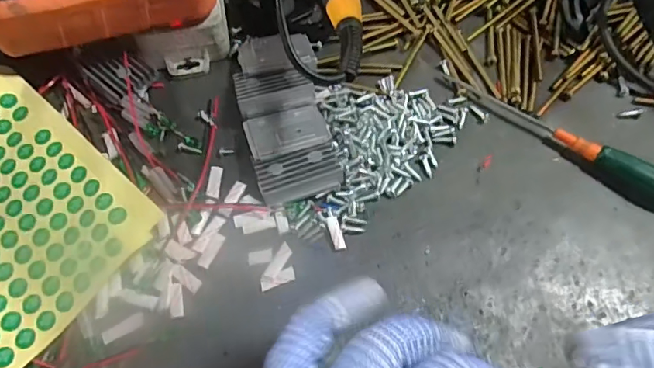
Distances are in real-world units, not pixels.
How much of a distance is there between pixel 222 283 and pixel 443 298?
0.115 m

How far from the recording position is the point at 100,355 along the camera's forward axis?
253 millimetres

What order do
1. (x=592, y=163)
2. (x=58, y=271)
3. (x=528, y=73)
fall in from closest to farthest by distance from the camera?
(x=58, y=271) → (x=592, y=163) → (x=528, y=73)

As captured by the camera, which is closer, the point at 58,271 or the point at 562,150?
the point at 58,271

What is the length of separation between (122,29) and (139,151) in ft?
0.233

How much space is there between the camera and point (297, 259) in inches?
10.71

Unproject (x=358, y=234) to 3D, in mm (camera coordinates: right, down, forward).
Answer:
(17, 27, 278)

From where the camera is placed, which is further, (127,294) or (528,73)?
(528,73)

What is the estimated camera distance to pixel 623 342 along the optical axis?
0.159 metres

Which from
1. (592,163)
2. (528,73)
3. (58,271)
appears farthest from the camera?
(528,73)

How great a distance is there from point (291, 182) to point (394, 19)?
14.0cm

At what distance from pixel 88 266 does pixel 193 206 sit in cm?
6.0

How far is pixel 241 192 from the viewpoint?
0.289 metres

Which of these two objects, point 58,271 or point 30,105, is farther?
point 30,105

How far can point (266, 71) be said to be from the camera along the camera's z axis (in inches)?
12.15

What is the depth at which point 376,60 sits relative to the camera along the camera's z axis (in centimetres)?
32.9

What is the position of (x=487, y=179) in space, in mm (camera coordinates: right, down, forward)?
(93, -2, 294)

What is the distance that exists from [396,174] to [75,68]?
8.33 inches

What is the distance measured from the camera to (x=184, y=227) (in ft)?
0.918

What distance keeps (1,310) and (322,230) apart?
0.167 meters

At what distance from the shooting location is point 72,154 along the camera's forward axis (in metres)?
0.284

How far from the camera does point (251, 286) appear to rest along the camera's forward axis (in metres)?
0.265

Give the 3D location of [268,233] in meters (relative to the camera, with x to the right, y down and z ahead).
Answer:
(-0.032, 0.027, 0.277)
